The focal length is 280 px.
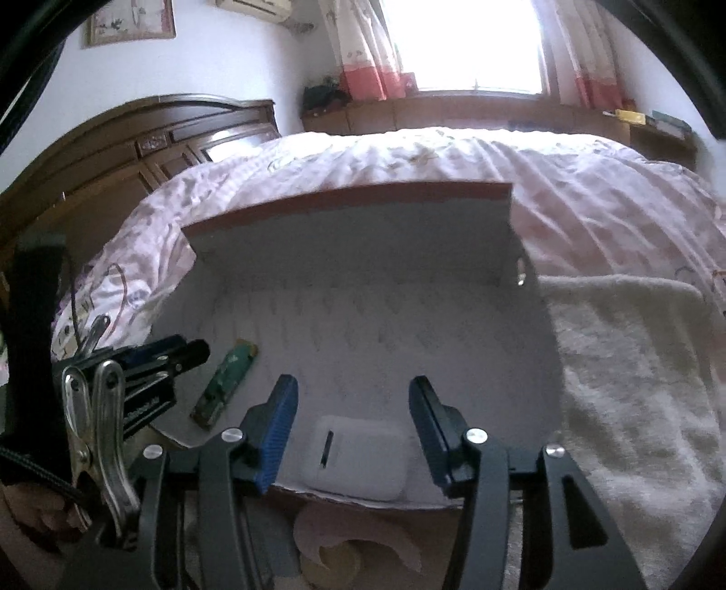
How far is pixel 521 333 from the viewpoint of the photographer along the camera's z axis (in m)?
0.154

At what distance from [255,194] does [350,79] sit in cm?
215.1

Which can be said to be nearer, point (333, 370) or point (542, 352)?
point (542, 352)

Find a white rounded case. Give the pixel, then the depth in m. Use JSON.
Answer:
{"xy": [359, 459], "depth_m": 0.122}

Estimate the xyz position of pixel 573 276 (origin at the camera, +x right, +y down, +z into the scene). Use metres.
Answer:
(0.197, -0.030, 0.187)

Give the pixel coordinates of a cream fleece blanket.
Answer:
[635,386]

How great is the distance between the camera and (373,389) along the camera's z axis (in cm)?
17.0

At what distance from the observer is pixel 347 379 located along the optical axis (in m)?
0.179

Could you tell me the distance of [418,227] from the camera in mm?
181

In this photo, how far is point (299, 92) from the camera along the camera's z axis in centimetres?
183.9

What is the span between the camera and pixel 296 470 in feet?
0.472

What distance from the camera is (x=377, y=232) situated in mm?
191

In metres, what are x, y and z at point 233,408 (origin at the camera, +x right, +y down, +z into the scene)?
(-0.087, 0.072, 0.183)

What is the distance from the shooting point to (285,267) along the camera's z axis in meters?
0.236

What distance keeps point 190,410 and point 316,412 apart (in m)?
0.111

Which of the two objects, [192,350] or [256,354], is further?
[256,354]

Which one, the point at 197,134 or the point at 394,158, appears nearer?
the point at 394,158

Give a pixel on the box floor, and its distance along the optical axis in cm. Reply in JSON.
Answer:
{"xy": [355, 348], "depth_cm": 19.3}

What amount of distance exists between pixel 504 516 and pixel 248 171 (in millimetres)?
866

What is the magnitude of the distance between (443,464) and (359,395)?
0.341ft
